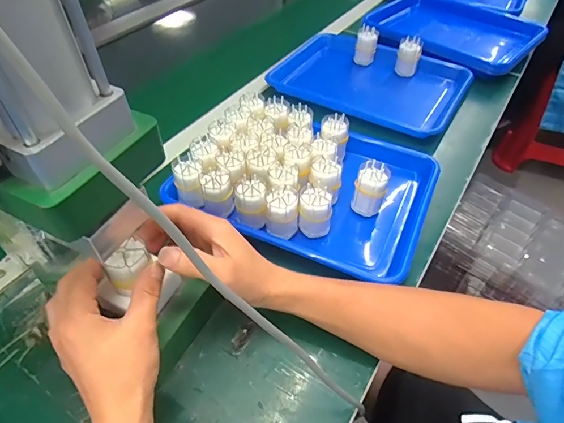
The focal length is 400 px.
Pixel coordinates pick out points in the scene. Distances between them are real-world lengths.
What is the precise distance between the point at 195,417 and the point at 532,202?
3.471 feet

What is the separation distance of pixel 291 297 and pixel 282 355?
7.1 cm

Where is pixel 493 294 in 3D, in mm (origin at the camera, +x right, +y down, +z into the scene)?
(517, 204, 973)

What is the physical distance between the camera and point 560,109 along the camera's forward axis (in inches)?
56.49

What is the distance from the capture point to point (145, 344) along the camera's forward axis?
0.315 meters

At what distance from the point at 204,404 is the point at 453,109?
0.608 metres

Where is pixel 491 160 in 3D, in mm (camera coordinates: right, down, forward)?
(926, -224, 1756)

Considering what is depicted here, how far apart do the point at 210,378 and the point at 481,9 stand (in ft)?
3.258

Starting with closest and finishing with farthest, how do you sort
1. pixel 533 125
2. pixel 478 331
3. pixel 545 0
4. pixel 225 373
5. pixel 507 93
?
pixel 478 331 < pixel 225 373 < pixel 507 93 < pixel 545 0 < pixel 533 125

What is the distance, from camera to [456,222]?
99.4 cm

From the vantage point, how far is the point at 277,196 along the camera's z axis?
468 millimetres

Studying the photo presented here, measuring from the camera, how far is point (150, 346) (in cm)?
31.8

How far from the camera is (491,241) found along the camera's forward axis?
982 mm

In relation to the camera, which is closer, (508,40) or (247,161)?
(247,161)

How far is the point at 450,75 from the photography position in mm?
773

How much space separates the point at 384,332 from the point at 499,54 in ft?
2.757

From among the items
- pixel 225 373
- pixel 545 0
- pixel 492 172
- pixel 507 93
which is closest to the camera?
pixel 225 373

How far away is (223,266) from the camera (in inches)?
13.97

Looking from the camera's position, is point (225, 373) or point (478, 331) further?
point (225, 373)

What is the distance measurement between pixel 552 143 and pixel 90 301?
1.860 m

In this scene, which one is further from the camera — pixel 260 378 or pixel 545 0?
pixel 545 0

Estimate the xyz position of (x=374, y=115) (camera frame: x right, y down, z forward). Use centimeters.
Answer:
(15.6, -16.2, 66.8)

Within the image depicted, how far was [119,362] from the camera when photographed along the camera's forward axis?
29.6cm
